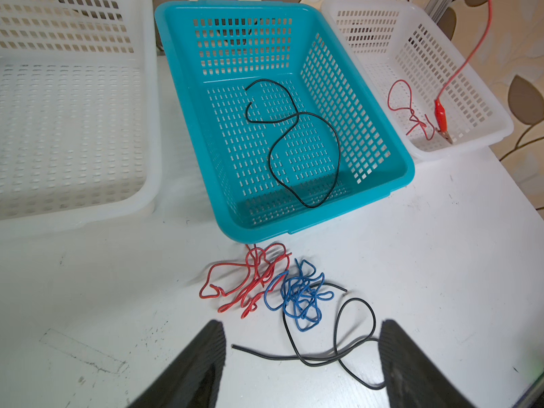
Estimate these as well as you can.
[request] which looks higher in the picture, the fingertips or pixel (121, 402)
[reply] the fingertips
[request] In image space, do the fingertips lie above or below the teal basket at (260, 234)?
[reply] below
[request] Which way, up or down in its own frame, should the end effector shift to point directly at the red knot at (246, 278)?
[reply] down
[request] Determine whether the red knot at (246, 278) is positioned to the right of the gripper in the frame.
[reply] nope
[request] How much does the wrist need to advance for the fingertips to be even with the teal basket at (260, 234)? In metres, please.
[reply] 0.122 m
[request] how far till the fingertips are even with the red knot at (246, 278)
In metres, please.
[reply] 0.144 m
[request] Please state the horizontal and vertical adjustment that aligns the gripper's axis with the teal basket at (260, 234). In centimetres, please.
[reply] left: 4.1 cm and down: 3.7 cm
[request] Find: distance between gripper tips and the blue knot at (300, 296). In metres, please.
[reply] 0.220 m
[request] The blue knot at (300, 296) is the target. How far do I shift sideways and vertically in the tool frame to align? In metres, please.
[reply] left: 0.004 m and down: 0.154 m
